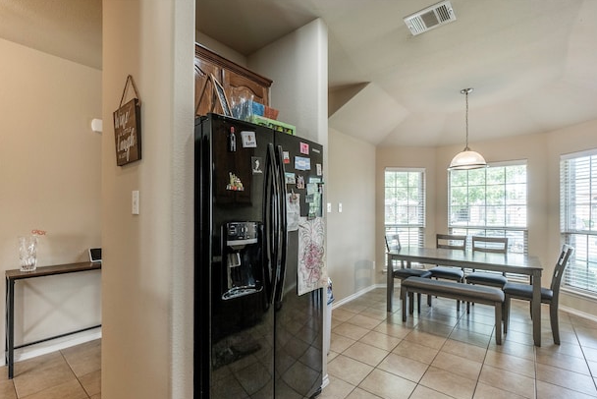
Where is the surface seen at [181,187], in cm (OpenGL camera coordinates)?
(-53, 5, -133)

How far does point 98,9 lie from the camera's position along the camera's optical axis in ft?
6.81

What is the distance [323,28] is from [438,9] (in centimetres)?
82

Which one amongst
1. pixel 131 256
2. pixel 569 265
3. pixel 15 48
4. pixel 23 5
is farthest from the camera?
pixel 569 265

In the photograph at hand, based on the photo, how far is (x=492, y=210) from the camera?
4.67 meters

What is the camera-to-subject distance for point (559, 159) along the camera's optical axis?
404 centimetres

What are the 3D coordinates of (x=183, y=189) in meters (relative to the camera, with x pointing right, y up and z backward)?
(-0.53, 0.05, -1.34)

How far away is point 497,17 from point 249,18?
185 centimetres

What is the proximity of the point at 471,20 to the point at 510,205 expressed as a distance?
3.28 m

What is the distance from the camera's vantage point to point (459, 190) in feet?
16.3

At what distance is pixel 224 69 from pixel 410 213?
4.08m

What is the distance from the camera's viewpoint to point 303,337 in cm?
186

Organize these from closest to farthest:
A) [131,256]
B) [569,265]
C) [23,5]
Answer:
[131,256], [23,5], [569,265]

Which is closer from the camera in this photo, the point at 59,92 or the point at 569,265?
the point at 59,92

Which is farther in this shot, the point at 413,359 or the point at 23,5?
the point at 413,359

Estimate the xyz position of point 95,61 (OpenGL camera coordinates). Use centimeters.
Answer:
(-188, 128, -273)

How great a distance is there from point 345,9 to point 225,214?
1782 millimetres

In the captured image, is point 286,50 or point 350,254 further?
point 350,254

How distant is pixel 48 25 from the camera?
2.18 m

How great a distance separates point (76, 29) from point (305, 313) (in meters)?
2.71

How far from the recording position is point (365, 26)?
93.1 inches

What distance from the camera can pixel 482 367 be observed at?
7.91ft

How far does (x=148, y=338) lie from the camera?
1392 mm
